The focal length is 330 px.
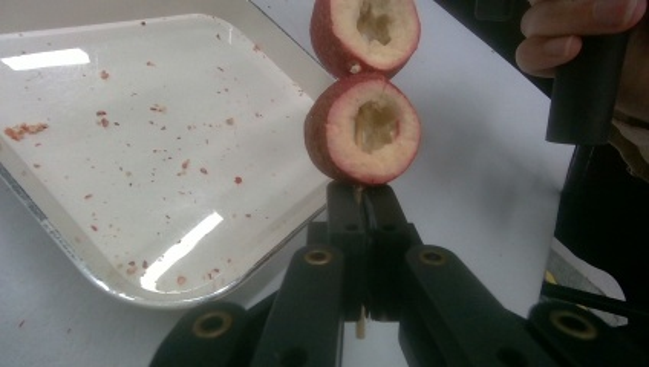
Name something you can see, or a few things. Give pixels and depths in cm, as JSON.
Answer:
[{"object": "skewer", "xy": [357, 196], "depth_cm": 9.9}]

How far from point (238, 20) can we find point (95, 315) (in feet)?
0.578

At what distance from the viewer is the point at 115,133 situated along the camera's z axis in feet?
0.428

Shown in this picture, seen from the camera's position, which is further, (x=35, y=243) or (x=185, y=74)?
(x=185, y=74)

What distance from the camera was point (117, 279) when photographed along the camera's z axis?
0.103 meters

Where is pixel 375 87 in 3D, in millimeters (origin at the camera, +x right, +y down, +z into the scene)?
(15, -28, 96)

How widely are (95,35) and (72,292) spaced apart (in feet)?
0.393

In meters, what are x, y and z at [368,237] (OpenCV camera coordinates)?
(0.011, 0.014, 0.083)

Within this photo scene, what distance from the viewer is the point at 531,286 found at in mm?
197

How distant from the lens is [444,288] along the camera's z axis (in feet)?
0.199

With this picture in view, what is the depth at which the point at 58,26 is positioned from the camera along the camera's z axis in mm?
146

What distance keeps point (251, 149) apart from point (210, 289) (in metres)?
0.068

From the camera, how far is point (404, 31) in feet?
0.365

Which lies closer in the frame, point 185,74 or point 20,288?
point 20,288

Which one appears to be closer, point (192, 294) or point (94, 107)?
point (192, 294)

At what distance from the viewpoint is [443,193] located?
0.686 feet

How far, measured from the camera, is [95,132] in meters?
0.127

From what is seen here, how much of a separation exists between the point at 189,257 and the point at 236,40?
0.455ft
